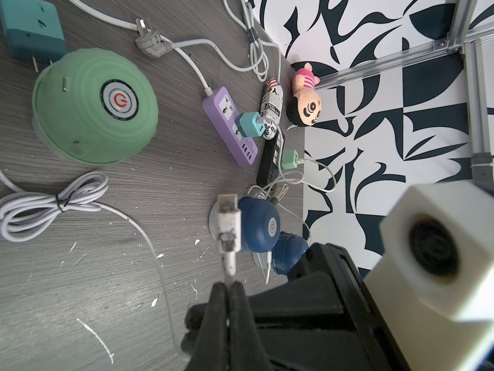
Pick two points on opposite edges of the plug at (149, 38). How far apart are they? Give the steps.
True size ≈ 3.3 cm
Opposite edges: (140, 49), (157, 30)
Size in pixels = sqrt((157 - 140)^2 + (49 - 30)^2) = 25 px
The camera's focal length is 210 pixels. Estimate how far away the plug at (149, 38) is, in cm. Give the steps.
Depth = focal length * true size / size in pixels = 210 * 3.3 / 25 = 27.7 cm
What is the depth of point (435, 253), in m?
0.07
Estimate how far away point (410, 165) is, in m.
0.65
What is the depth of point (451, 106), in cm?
60.9
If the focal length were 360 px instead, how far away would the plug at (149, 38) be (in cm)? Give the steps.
Depth = focal length * true size / size in pixels = 360 * 3.3 / 25 = 47.5 cm
